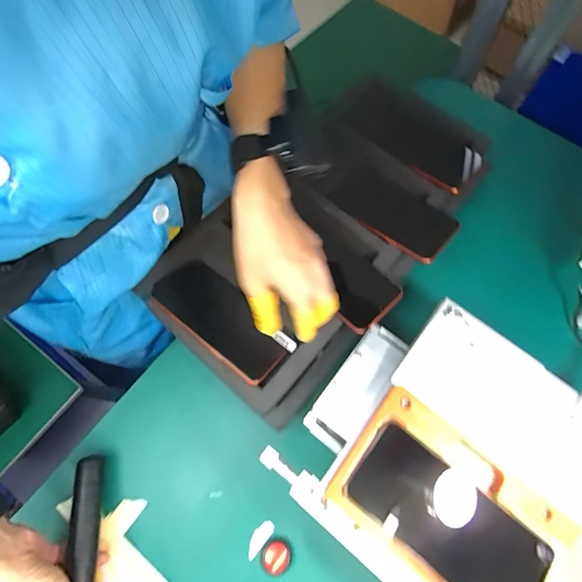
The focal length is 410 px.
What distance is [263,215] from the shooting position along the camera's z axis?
0.338 meters

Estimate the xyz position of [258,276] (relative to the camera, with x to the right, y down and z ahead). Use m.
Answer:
(-0.027, -0.014, 0.353)

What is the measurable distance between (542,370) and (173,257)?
42.3cm

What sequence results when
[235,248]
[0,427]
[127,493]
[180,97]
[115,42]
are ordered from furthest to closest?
[0,427] > [127,493] > [235,248] > [180,97] > [115,42]

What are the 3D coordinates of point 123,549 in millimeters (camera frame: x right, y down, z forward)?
(-177, 272, 468)

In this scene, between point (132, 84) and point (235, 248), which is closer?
point (132, 84)

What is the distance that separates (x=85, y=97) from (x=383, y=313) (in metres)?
0.354

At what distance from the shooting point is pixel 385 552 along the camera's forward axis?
1.135 ft

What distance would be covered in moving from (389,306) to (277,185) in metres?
0.201

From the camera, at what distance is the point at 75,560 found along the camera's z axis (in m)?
0.416

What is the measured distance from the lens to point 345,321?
1.501 ft

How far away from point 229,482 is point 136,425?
126 mm

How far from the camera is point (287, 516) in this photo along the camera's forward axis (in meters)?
0.464

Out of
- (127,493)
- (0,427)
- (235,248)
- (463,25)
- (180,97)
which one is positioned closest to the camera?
(180,97)

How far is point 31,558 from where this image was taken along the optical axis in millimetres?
374

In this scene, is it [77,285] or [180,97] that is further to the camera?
[77,285]

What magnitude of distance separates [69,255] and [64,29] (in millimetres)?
261

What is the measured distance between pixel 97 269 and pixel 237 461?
0.261 meters

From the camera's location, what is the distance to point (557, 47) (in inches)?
23.58

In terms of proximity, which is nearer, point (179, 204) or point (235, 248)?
point (235, 248)

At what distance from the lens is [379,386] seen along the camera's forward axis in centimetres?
41.9

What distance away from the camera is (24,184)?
0.695 ft

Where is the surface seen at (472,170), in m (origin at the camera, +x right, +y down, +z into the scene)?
(0.254, -0.169, 0.545)
